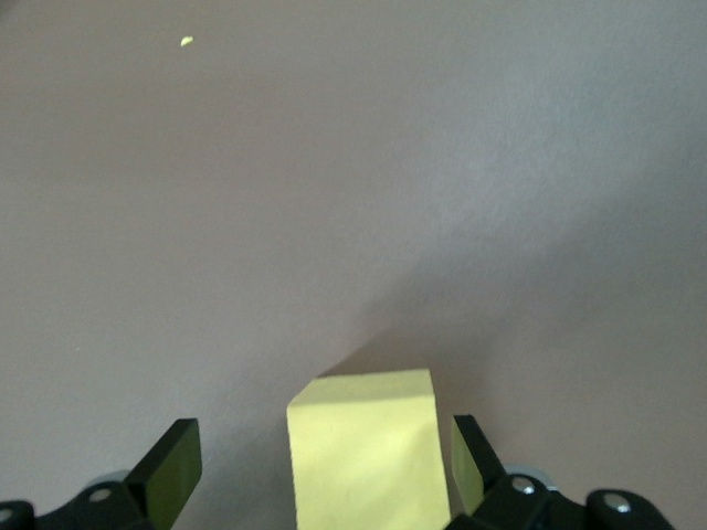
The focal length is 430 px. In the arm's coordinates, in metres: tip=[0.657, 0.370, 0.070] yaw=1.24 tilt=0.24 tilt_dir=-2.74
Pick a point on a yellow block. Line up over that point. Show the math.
Yellow block: pixel (365, 452)
Going straight down, the gripper lands at: (336, 410)
Error right in the picture ≈ 0.012 m
Error up in the picture ≈ -0.017 m
Picture right, in the arm's axes = (cos(yaw), sin(yaw)) = (cos(1.24), sin(1.24)) = (0.325, 0.946)
Picture up, in the arm's axes = (-sin(yaw), cos(yaw)) = (-0.946, 0.325)
Move = error right × picture right + error up × picture up = 0.012 × (0.325, 0.946) + (-0.017) × (-0.946, 0.325) = (0.020, 0.006) m
Goal = tip + move = (0.657, 0.370) + (0.020, 0.006) = (0.677, 0.376) m
Length of the move = √(0.020² + 0.006²) = 0.021 m
Lined up before moving (within 0.02 m)? 0.021 ≥ 0.02, so no
